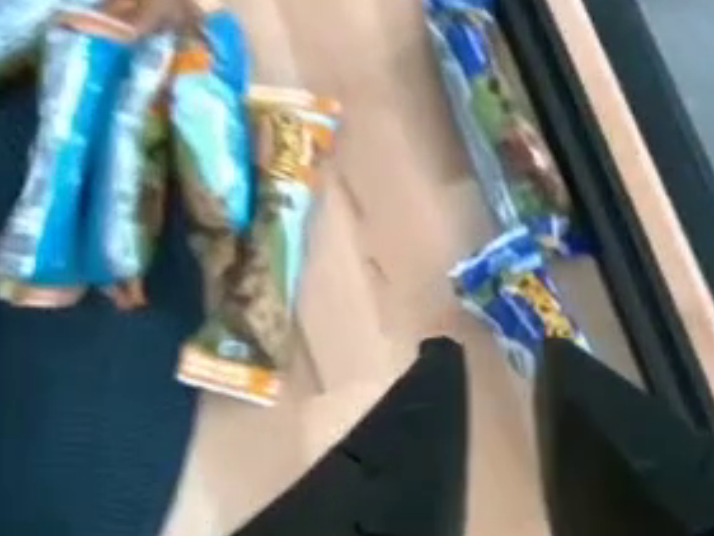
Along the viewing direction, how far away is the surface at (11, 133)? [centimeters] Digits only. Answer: 37.7
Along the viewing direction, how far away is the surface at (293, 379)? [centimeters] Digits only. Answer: 34.8
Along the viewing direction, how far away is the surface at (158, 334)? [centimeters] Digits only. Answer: 35.2
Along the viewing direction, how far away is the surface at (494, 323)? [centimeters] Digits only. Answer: 33.3
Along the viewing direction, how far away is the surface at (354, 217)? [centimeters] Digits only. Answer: 36.3
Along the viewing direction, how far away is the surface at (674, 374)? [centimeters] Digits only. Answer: 32.4
